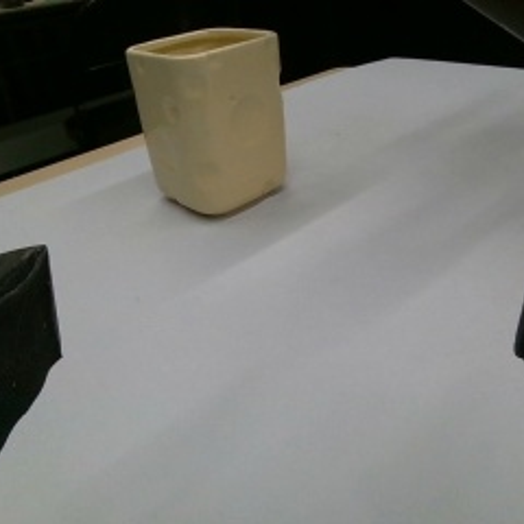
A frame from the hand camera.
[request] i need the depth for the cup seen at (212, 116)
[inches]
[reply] Depth: 11.6 in.
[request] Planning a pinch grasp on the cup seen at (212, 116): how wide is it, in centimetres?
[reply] Looks like 9.8 cm.
